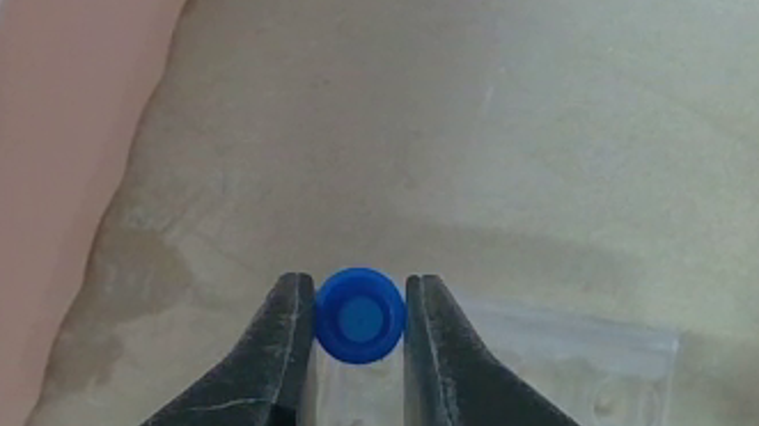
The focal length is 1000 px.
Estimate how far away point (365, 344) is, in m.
0.132
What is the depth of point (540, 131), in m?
0.261
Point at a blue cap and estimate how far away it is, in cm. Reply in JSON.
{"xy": [356, 308], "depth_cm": 13.3}
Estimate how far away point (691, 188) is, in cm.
25.6
